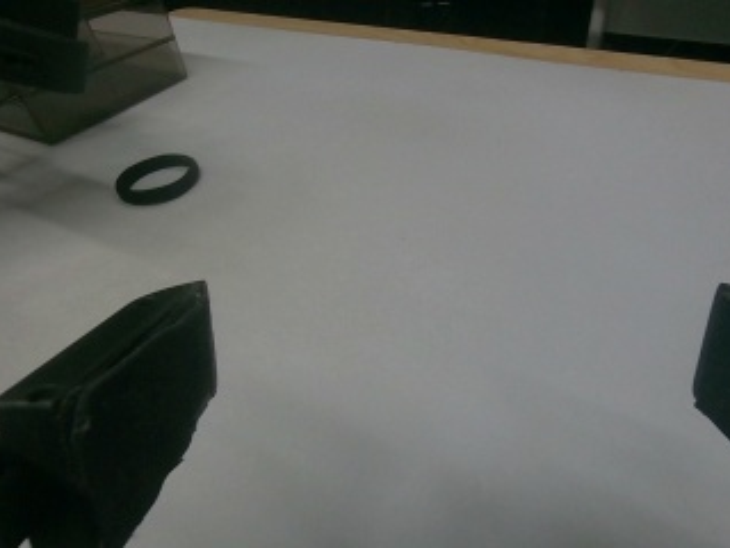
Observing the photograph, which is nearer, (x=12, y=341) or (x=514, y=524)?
(x=514, y=524)

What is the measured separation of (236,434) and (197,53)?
43.8cm

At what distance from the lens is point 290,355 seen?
0.20 metres

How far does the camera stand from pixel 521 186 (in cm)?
27.3

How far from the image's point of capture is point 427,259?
0.778 ft

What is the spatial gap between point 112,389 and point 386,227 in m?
0.20

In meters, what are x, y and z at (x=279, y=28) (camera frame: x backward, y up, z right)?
(-0.537, 0.263, -0.090)

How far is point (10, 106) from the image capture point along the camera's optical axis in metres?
0.36

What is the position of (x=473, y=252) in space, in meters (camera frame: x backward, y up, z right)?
(-0.237, 0.010, 0.053)

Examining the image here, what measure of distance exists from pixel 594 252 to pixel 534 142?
0.11m

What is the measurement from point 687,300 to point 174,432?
0.677 feet

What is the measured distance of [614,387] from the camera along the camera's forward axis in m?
0.17

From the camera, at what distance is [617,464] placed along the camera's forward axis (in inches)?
6.06

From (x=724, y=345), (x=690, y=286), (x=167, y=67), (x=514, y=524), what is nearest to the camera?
(x=724, y=345)

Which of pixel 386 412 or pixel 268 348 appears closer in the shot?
pixel 386 412

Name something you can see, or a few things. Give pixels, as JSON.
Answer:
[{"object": "ring", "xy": [158, 179]}, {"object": "clear smoky plastic box", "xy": [92, 58]}]

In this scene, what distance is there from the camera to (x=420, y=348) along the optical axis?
0.651 feet

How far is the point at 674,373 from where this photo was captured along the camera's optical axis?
0.575ft
